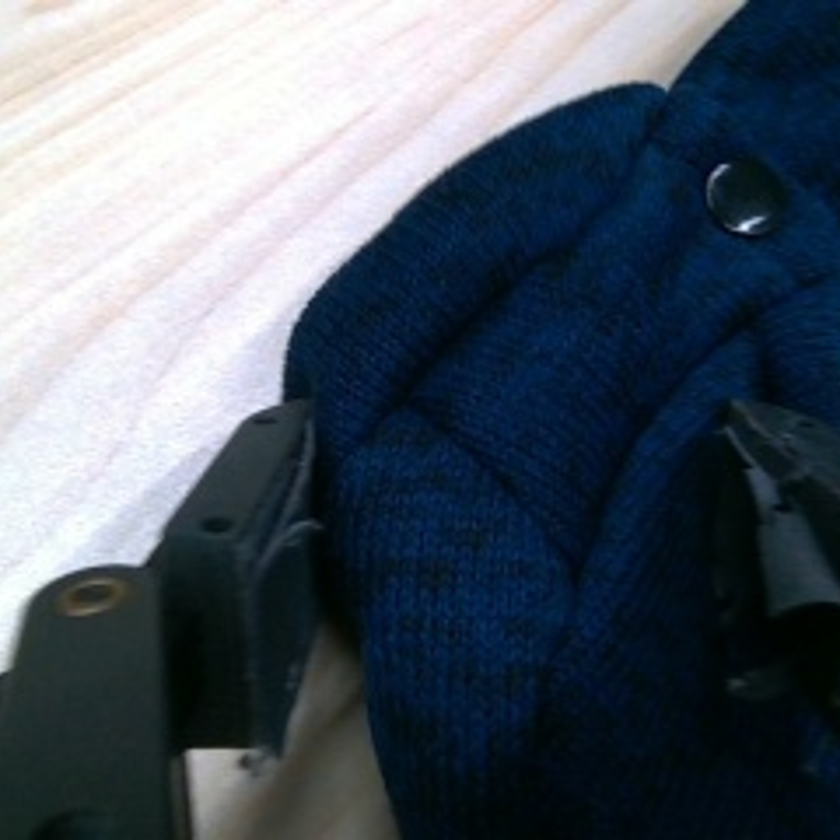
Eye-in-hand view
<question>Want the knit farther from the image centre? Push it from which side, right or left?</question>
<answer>left</answer>
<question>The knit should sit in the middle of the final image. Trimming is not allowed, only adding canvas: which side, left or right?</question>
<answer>right</answer>
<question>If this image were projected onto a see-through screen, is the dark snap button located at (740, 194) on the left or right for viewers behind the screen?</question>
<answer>left</answer>
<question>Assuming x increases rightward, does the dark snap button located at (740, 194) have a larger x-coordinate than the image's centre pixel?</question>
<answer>yes</answer>
